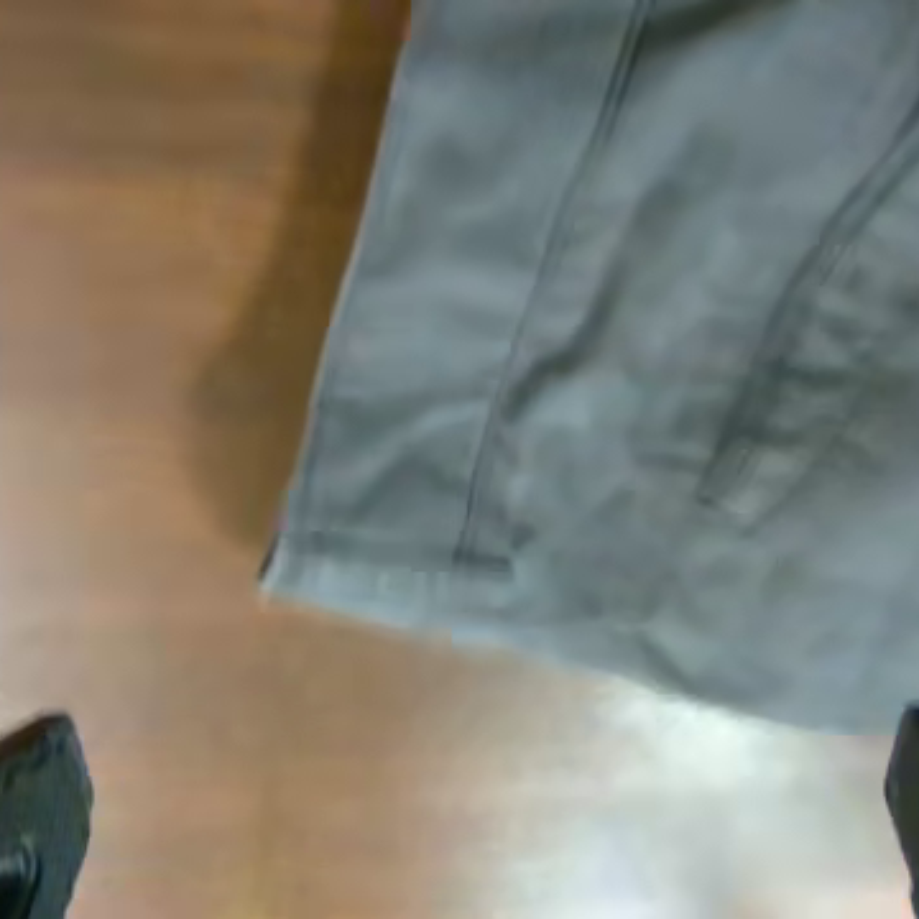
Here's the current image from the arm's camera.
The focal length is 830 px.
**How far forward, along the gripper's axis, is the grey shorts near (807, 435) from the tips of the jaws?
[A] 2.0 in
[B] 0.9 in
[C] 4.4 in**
[C]

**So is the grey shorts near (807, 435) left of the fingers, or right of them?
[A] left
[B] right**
[B]

